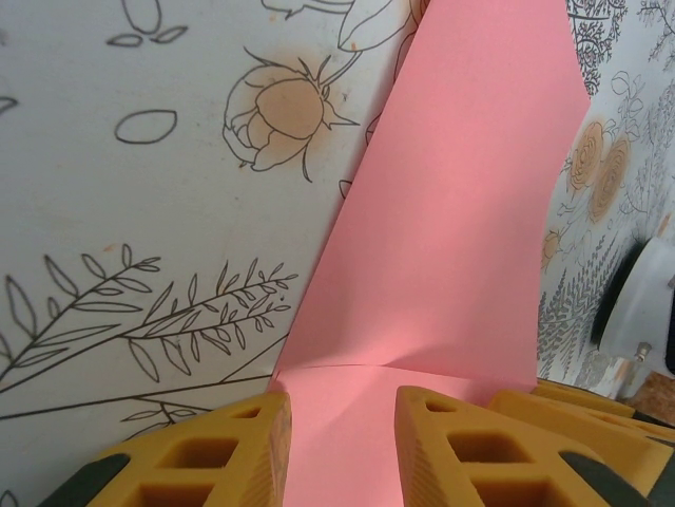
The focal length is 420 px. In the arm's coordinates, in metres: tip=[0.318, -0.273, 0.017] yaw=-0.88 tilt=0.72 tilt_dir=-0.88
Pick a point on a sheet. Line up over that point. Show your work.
Sheet: at (464, 210)
Spot straight below the gripper: (317, 388)
Offset right in the image: about 0.054 m
Offset up in the image: about 0.032 m
Image right, in the arm's axes = (cos(yaw), sin(yaw)) = (cos(-0.88), sin(-0.88)) = (0.637, -0.771)
Image up, in the arm's axes = (-sin(yaw), cos(yaw)) = (0.771, 0.637)
Move = offset right * image right + offset up * image up = 0.054 * (0.637, -0.771) + 0.032 * (0.771, 0.637) = (0.059, -0.021) m
Goal = tip + move = (0.318, -0.273) + (0.059, -0.021) = (0.377, -0.294) m
Distance to move = sqrt(0.059^2 + (-0.021)^2) = 0.063 m
Lined up to begin with (within 0.02 m)? 0.063 >= 0.02, so no
